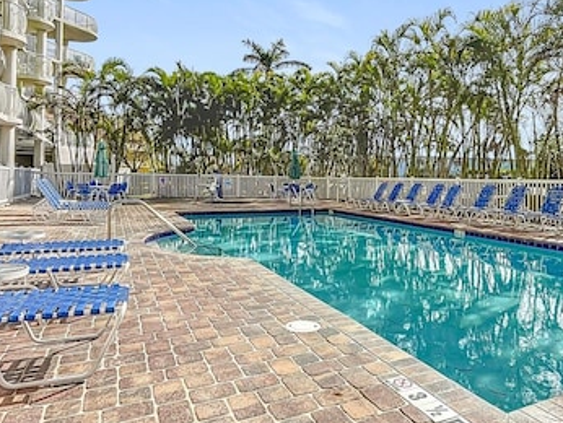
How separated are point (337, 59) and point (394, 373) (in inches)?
810

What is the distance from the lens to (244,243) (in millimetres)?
10543

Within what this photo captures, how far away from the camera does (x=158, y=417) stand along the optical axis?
259 centimetres

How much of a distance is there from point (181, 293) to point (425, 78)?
15.0m

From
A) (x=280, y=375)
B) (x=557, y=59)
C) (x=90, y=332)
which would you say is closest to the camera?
(x=280, y=375)

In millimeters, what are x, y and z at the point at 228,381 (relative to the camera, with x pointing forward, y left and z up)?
(2967, 289, -977)

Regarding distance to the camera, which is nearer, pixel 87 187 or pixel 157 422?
pixel 157 422

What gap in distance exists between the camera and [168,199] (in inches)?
821

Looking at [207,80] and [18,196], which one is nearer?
[18,196]

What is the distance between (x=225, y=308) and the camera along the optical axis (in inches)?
177

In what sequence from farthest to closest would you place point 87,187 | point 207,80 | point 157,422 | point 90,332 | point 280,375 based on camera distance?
1. point 207,80
2. point 87,187
3. point 90,332
4. point 280,375
5. point 157,422

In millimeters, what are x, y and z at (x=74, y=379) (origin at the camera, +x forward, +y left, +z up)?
(3002, 1163, -947)

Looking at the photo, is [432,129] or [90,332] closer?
[90,332]

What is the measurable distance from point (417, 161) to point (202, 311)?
16.8 m

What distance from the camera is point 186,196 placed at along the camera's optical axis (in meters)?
21.6

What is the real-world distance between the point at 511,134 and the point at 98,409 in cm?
1514

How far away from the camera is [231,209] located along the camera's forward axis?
16188mm

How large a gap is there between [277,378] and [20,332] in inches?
85.5

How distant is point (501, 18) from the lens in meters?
13.5

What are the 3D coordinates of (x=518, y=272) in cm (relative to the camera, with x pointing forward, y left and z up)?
(723, -365, -93)

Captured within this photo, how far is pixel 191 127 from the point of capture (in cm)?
2294

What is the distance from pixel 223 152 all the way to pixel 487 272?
18081 mm

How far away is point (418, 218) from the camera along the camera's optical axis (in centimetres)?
1293
